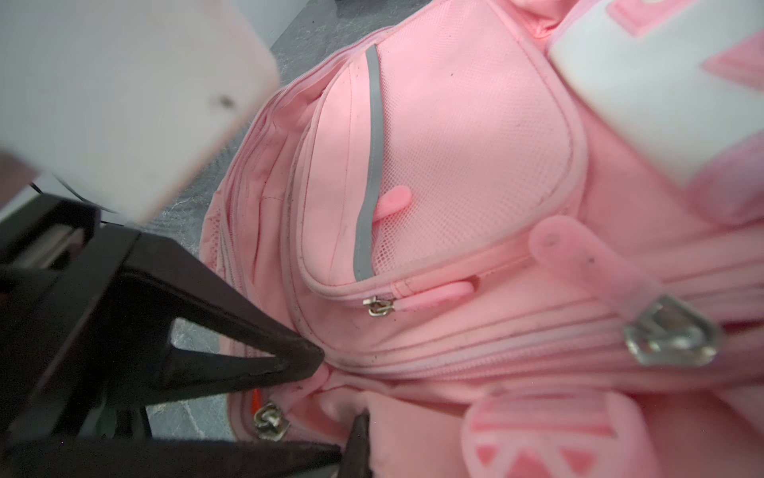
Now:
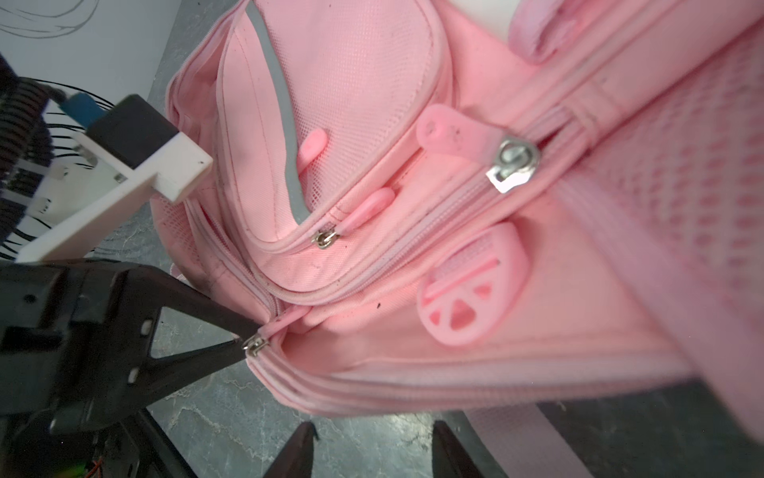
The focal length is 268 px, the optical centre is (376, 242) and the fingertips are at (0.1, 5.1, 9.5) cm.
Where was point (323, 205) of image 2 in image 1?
[390, 274]
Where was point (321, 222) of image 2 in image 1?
[382, 289]
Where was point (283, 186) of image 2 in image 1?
[352, 231]
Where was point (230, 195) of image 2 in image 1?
[294, 214]
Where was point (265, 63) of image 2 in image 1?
[368, 103]
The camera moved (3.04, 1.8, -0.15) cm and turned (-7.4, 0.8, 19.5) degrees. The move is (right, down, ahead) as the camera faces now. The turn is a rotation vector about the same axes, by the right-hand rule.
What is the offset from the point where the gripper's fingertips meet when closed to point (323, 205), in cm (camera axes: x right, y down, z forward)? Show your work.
Same point in image 1: (390, 274)
Lens distortion: small
Corrected for the turn = (390, 274) rotated by (7.4, -0.8, -19.5) degrees = (390, 234)
Parallax in x = 390 − 323 = 67 px
Pixels from centre = 390 − 376 = 14 px
Depth = (focal length × move right − pixels from centre × move ahead) ÷ parallax = (268 × 3.04 − 14 × (-0.15)) ÷ 67 = (814.72 − (-2.1)) ÷ 67 = 816.82 ÷ 67 = 12.2 cm
Right of the camera = (x − centre x) × depth ÷ focal length = (323 − 376) × 12.2 ÷ 268 = -2.4 cm
Down from the camera = (y − centre y) × depth ÷ focal length = (205 − 242) × 12.2 ÷ 268 = -1.7 cm
Offset = (right, down, depth) − fingertips = (-2.4, -1.7, 12.2) − (0.1, 5.1, 9.5) = (-2.5, -6.8, 2.7) cm
Between the fingers? no
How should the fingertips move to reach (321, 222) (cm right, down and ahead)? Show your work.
Same point in image 1: (382, 289)
Lens distortion: small
Corrected for the turn = (382, 289) rotated by (7.4, -0.8, -19.5) degrees = (388, 251)
Parallax in x = 388 − 321 = 67 px
Pixels from centre = 388 − 376 = 12 px
Depth = (focal length × move right − pixels from centre × move ahead) ÷ parallax = (268 × 3.04 − 12 × (-0.15)) ÷ 67 = (814.72 − (-1.8)) ÷ 67 = 816.52 ÷ 67 = 12.2 cm
Right of the camera = (x − centre x) × depth ÷ focal length = (321 − 376) × 12.2 ÷ 268 = -2.5 cm
Down from the camera = (y − centre y) × depth ÷ focal length = (222 − 242) × 12.2 ÷ 268 = -0.9 cm
Offset = (right, down, depth) − fingertips = (-2.5, -0.9, 12.2) − (0.1, 5.1, 9.5) = (-2.6, -6.0, 2.7) cm
Between the fingers? no
